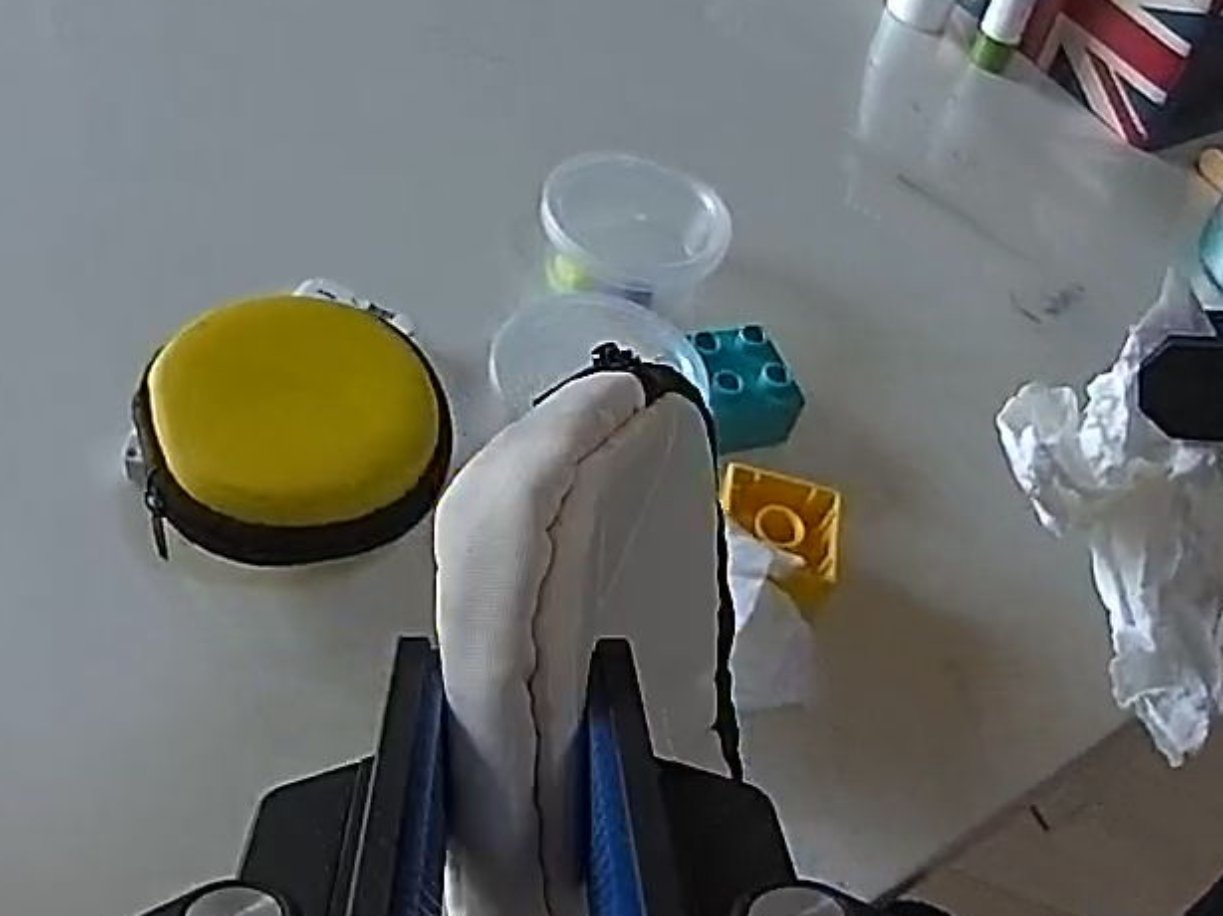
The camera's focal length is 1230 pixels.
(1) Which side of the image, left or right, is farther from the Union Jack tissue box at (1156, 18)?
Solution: Left
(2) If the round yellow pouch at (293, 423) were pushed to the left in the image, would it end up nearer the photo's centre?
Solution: No
